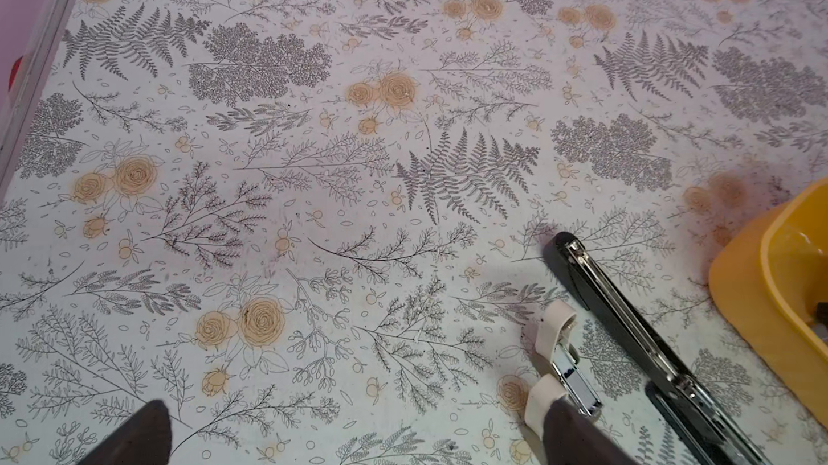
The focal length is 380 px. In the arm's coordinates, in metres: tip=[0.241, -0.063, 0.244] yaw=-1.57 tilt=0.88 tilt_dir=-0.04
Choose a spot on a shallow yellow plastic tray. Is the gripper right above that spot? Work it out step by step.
Shallow yellow plastic tray: at (765, 282)
Going straight down, the gripper lands at: (340, 395)
Gap right in the picture ≈ 0.334 m
Gap up in the picture ≈ 0.076 m
Picture right, in the arm's axes = (cos(yaw), sin(yaw)) = (cos(-1.57), sin(-1.57)) = (0.001, -1.000)
Picture up, in the arm's axes = (-sin(yaw), cos(yaw)) = (1.000, 0.001)
Move = gap right × picture right + gap up × picture up = 0.334 × (0.001, -1.000) + 0.076 × (1.000, 0.001) = (0.076, -0.334) m
Goal = tip + move = (0.241, -0.063) + (0.076, -0.334) = (0.317, -0.397) m
Length of the move = √(0.076² + (-0.334)²) = 0.343 m
Lined up (within 0.02 m)? 0.343 ≥ 0.02, so no
